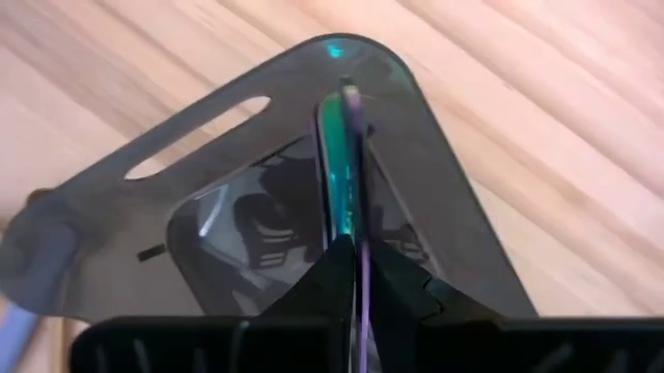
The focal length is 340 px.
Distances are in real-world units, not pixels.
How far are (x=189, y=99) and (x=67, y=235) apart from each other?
0.100 metres

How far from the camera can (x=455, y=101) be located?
0.607ft

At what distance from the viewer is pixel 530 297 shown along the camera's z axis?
18.5cm

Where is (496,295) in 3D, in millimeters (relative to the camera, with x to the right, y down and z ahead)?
(92, 59, 184)

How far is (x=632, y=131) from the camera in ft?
0.603

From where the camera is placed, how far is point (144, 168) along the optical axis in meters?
0.187

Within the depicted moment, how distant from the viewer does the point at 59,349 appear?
0.188 meters

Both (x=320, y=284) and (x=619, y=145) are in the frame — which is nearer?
(x=320, y=284)

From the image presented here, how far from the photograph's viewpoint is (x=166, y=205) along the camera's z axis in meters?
0.186

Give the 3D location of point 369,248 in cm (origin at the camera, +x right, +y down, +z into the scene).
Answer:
(1.1, 1.7, 9.4)

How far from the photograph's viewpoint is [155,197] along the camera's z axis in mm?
186

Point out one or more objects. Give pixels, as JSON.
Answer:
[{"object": "teal spoon", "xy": [337, 155]}]

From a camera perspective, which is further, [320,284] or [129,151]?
[129,151]

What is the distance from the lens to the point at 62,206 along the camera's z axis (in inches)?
7.32

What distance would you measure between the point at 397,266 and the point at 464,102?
137 mm

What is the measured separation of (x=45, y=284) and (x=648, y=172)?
0.338 m

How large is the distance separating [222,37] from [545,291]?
0.229m
